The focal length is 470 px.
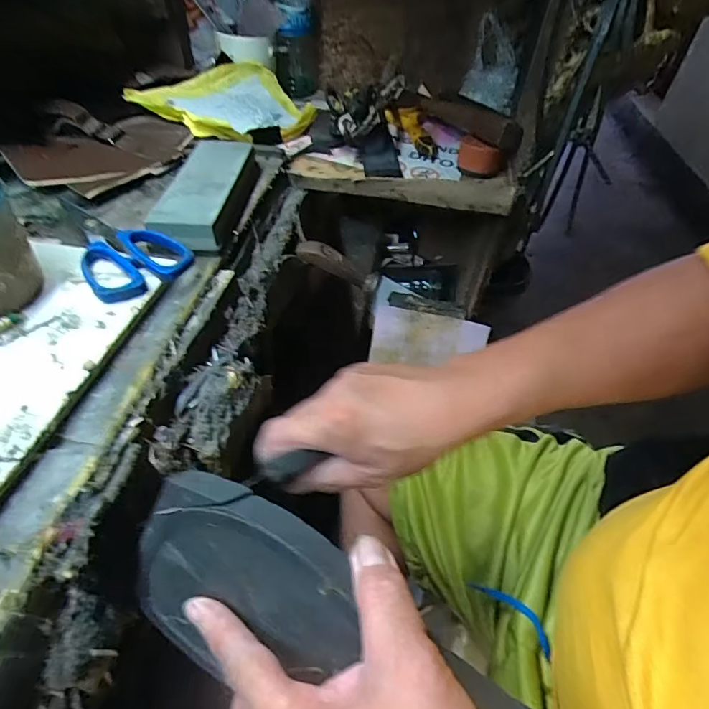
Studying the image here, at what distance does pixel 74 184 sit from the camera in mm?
463

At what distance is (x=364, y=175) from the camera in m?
0.57

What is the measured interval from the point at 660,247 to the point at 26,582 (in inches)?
82.67

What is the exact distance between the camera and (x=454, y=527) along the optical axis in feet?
1.52

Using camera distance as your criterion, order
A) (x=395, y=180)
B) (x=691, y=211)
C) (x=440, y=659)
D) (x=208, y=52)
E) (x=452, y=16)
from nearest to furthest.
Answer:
(x=440, y=659) < (x=395, y=180) < (x=452, y=16) < (x=208, y=52) < (x=691, y=211)

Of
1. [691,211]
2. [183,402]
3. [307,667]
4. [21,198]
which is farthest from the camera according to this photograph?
[691,211]

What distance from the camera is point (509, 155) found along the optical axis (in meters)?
0.58

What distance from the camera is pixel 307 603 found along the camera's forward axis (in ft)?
0.74

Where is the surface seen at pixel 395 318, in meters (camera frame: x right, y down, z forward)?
(0.066, -0.059, 0.755)

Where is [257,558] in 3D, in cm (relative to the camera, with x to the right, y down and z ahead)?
(-4.9, 10.2, 23.3)

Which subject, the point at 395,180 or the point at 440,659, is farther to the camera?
the point at 395,180

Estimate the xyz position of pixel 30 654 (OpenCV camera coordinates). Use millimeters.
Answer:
(-154, 143, 223)

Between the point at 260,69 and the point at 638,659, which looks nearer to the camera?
the point at 638,659

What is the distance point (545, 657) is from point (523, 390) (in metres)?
0.21

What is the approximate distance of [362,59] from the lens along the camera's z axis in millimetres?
742

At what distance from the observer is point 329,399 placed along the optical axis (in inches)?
11.60

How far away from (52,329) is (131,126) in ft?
1.05

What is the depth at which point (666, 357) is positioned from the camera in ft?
1.03

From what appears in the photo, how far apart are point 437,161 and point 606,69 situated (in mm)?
212

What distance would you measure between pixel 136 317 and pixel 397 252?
21.02 inches

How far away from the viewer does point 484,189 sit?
56.1 centimetres

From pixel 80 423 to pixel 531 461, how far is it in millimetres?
391

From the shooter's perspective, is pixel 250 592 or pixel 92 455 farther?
pixel 92 455
